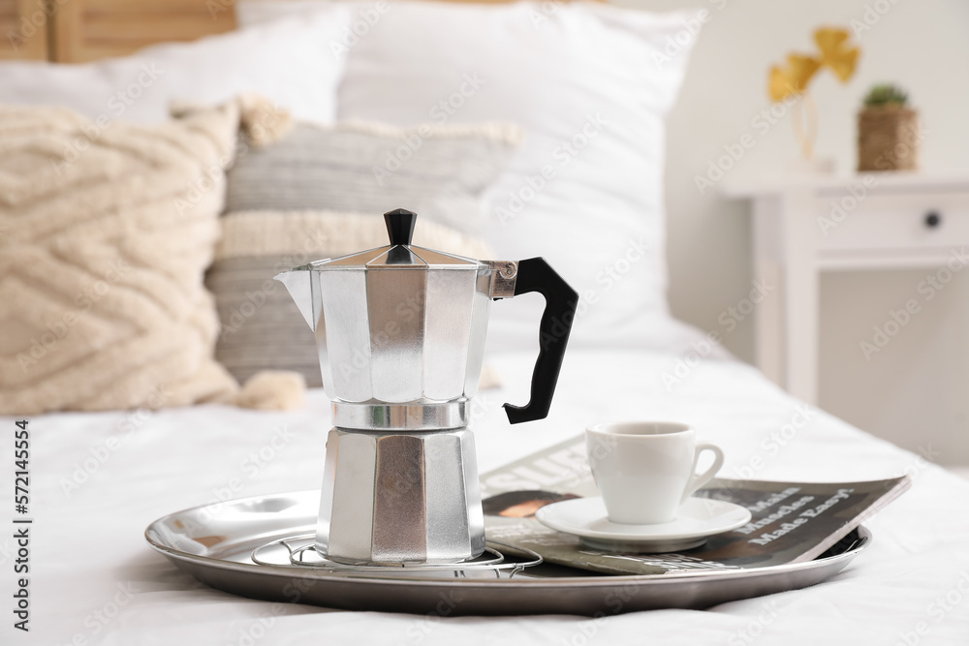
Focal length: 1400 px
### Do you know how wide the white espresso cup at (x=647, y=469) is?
6.4 cm

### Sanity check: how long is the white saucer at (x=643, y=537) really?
12.5 cm

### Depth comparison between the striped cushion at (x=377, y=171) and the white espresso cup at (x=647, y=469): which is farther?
the striped cushion

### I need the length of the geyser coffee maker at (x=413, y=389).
20.6 cm

